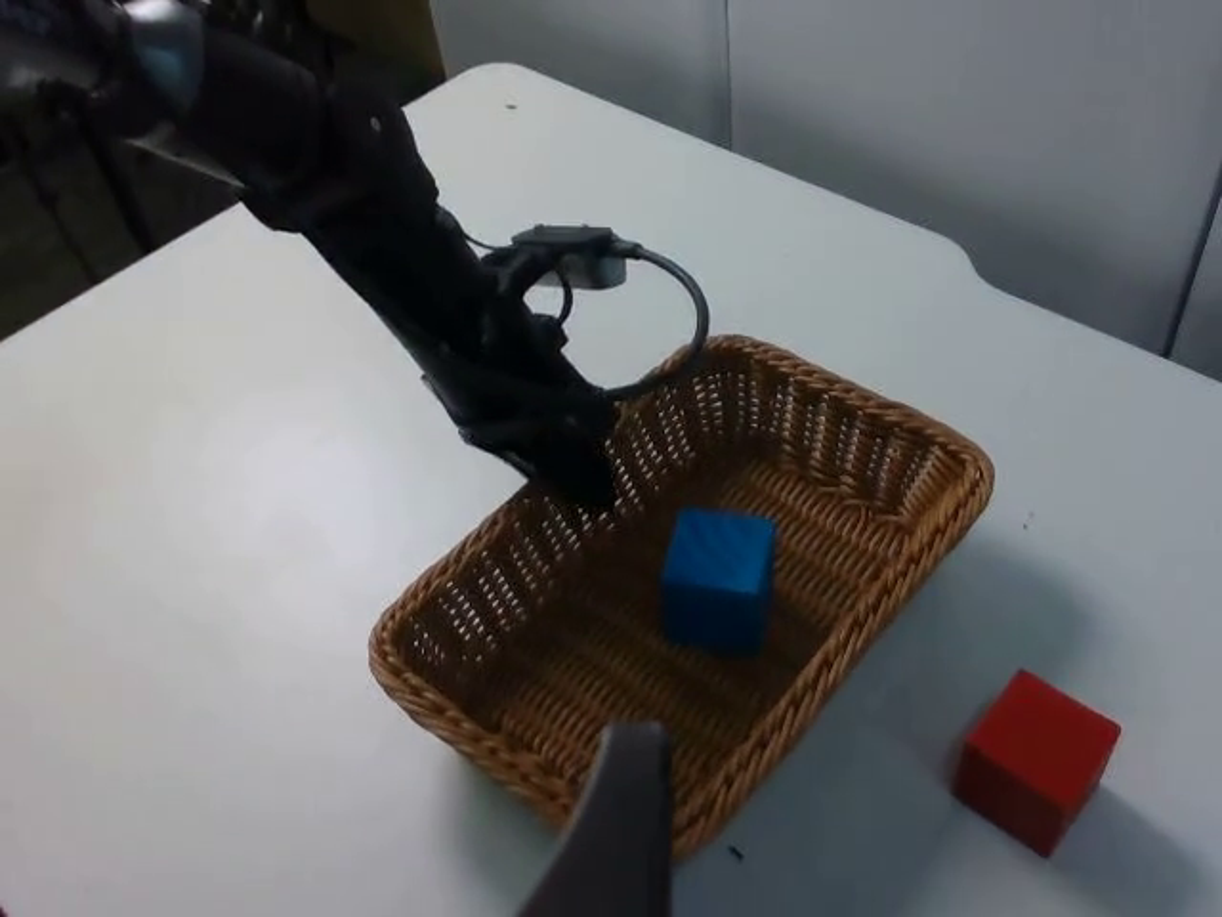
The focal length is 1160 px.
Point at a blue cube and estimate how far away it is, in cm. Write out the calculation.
Pixel: (720, 579)
Edges: (707, 648), (727, 512)
Size in pixels = √((727 − 707)² + (648 − 512)²) = 137 px
Real size ≈ 7.0 cm
Depth = focal length × real size ÷ size in pixels = 1160 × 7.0 ÷ 137 = 59.3 cm
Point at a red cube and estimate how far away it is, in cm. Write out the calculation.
Pixel: (1035, 759)
Edges: (990, 822), (1072, 698)
Size in pixels = √((1072 − 990)² + (822 − 698)²) = 149 px
Real size ≈ 6.8 cm
Depth = focal length × real size ÷ size in pixels = 1160 × 6.8 ÷ 149 = 52.9 cm
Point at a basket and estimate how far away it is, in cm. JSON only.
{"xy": [917, 501], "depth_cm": 63.0}
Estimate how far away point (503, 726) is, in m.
0.580
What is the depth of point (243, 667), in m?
0.633
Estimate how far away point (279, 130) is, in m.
0.439
